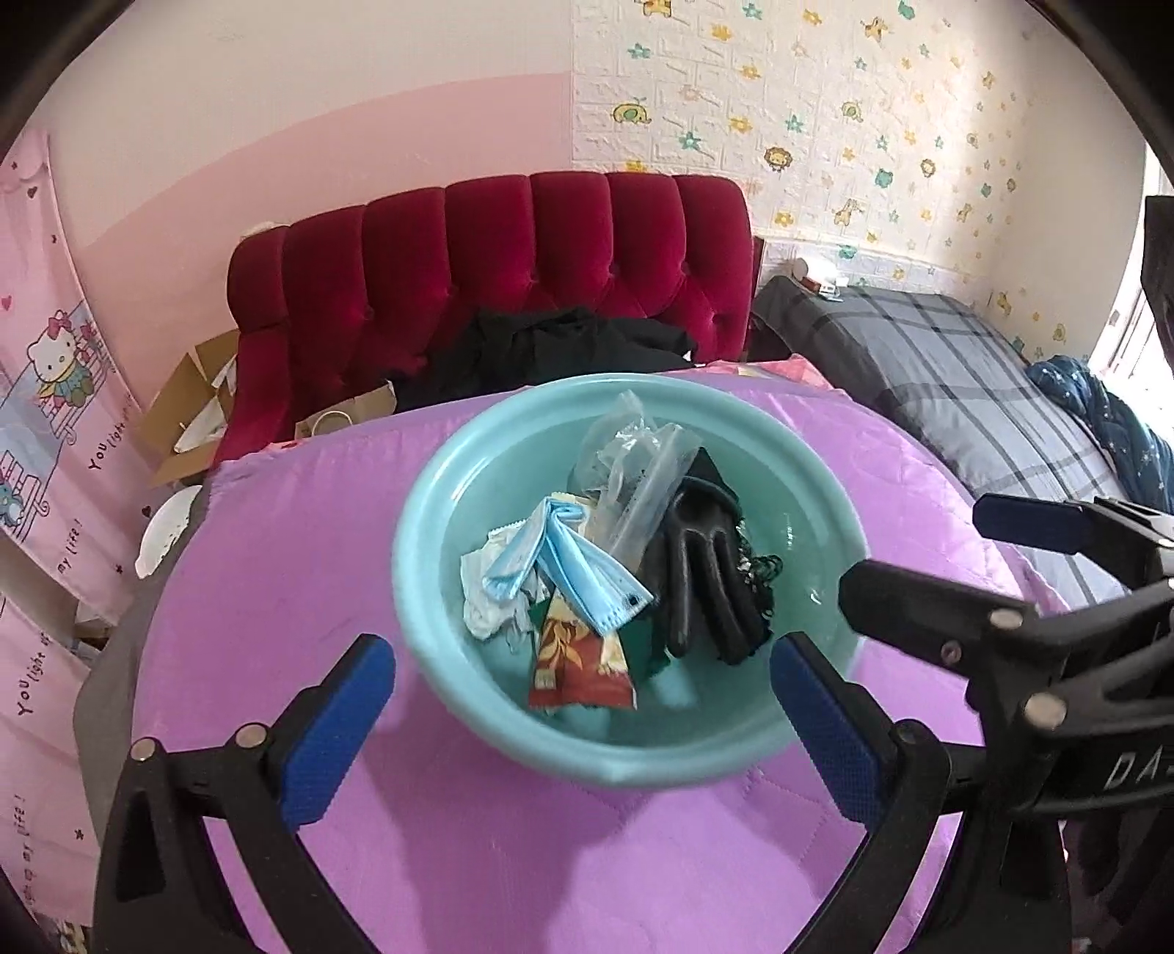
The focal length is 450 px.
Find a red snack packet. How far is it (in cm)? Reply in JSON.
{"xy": [580, 671], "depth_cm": 22.5}
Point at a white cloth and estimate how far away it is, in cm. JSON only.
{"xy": [484, 598], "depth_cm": 25.4}
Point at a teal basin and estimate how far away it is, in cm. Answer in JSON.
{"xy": [422, 528], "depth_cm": 24.0}
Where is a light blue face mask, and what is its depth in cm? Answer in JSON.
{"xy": [580, 565], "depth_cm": 23.5}
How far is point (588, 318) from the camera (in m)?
0.803
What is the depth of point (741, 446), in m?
0.305
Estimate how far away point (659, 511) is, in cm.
25.2
